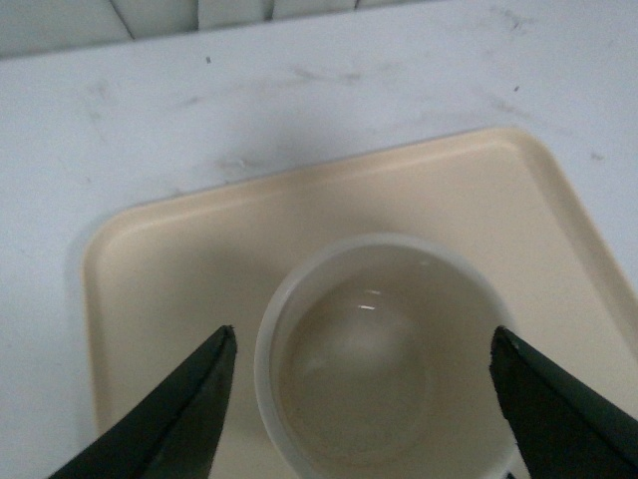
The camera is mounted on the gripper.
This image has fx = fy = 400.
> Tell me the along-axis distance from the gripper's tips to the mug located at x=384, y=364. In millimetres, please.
About 73 mm, forward only.
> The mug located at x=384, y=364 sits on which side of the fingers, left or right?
Right.
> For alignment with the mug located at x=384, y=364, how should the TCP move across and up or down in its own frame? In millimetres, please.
Move the gripper 26 mm right and 91 mm down.
